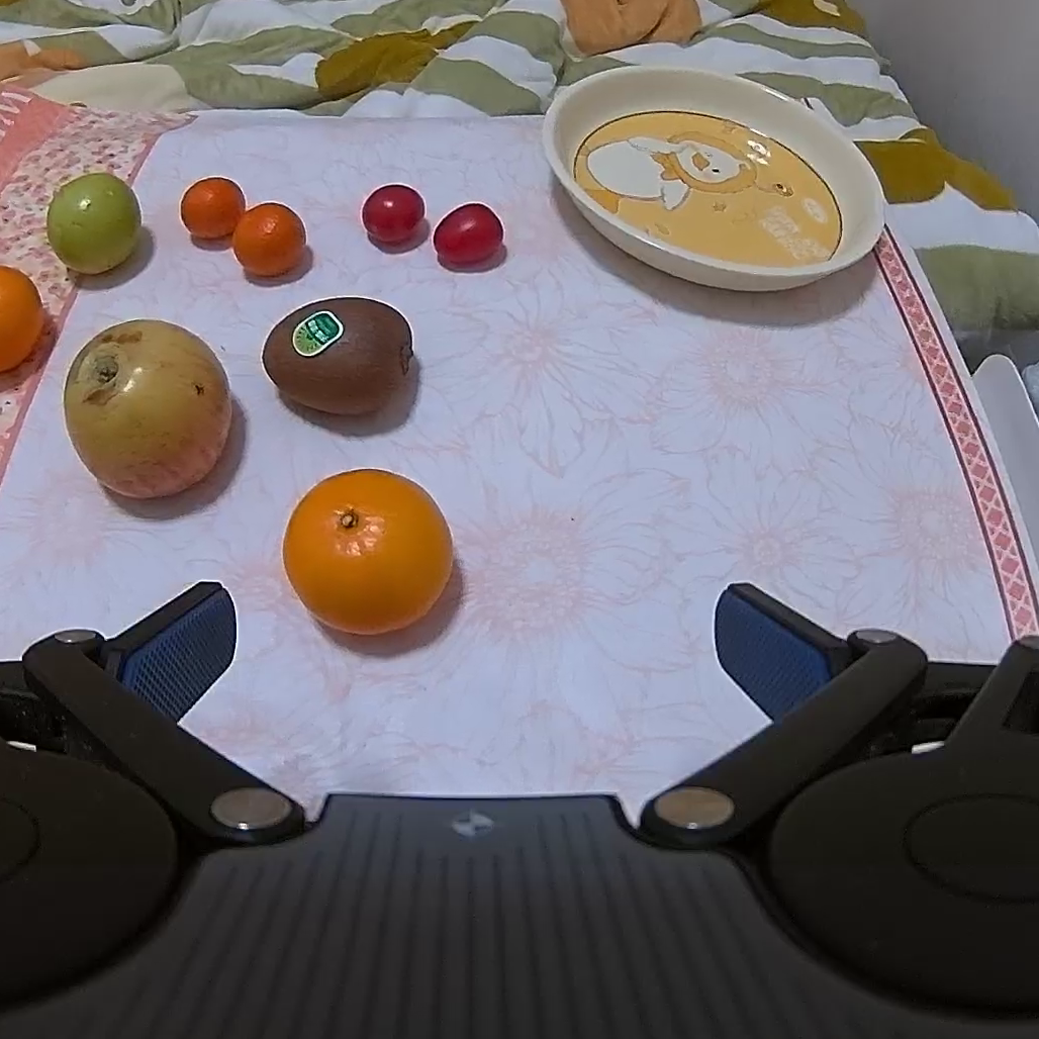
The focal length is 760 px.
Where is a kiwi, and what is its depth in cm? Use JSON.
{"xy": [339, 357], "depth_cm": 29.5}
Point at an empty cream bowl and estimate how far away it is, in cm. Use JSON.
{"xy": [713, 195], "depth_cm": 40.8}
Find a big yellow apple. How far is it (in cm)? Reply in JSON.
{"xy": [149, 407], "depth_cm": 26.3}
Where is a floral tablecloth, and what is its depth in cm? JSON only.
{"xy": [662, 438], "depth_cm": 31.9}
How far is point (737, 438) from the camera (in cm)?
31.9
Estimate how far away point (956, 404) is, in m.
0.320
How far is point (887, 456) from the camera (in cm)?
31.1
